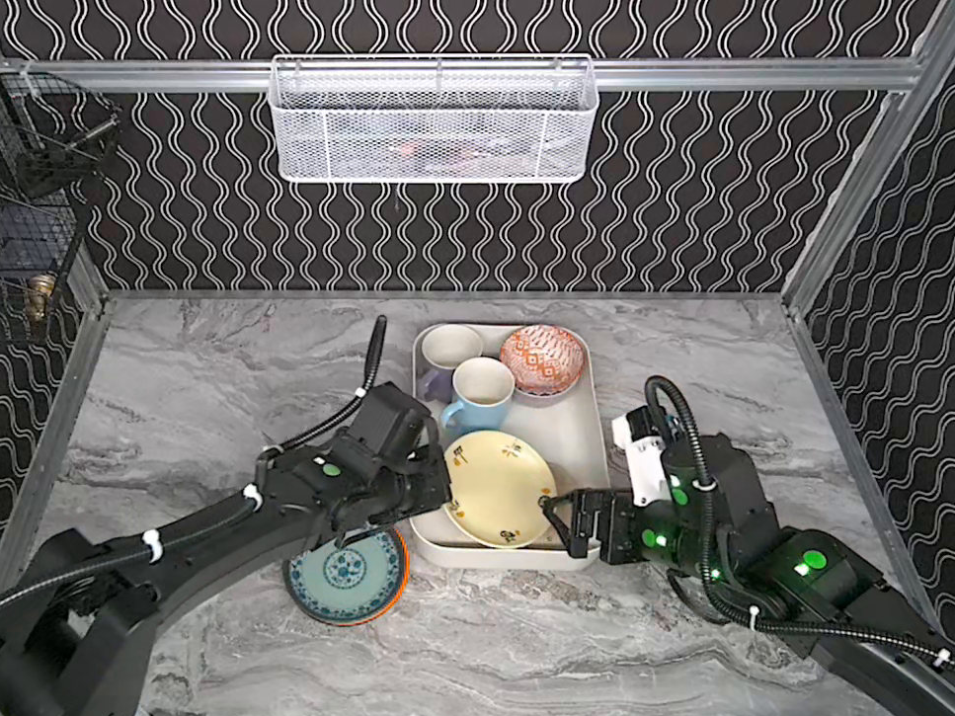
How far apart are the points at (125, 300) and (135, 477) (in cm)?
37.4
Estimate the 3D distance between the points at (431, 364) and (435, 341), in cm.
4.4
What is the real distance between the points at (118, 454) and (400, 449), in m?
0.526
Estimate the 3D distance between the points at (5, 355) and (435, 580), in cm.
65.9
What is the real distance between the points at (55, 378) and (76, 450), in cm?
18.5
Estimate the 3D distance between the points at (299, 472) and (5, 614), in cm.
23.7
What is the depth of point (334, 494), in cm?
61.2
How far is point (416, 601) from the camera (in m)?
0.902
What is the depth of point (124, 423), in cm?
106.7
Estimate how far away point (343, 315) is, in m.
1.199
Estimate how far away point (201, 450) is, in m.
1.050
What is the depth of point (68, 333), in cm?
120.3
